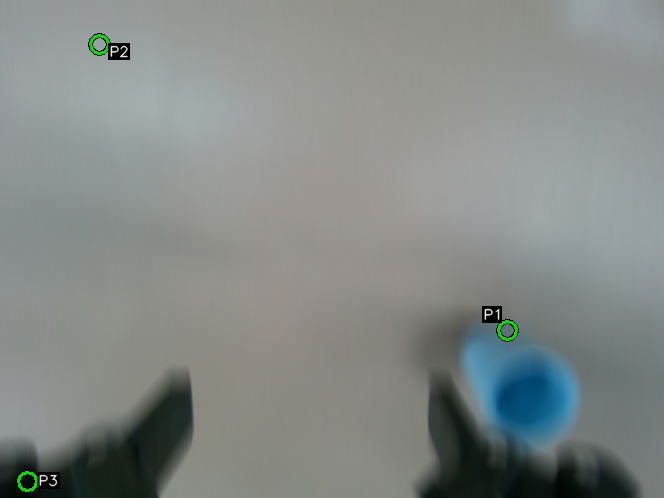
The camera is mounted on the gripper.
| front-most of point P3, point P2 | Point P3. |
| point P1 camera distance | 0.436 metres. |
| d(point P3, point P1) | 0.429 metres. |
